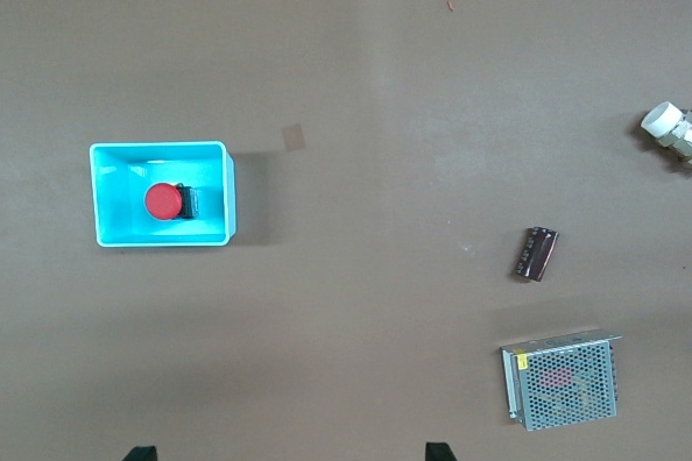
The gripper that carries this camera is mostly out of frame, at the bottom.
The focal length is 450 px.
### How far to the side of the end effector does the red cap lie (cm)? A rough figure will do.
left: 16 cm

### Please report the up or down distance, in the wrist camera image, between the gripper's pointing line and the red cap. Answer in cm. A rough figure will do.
up: 13 cm

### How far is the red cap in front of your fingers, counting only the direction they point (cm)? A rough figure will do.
approx. 32 cm

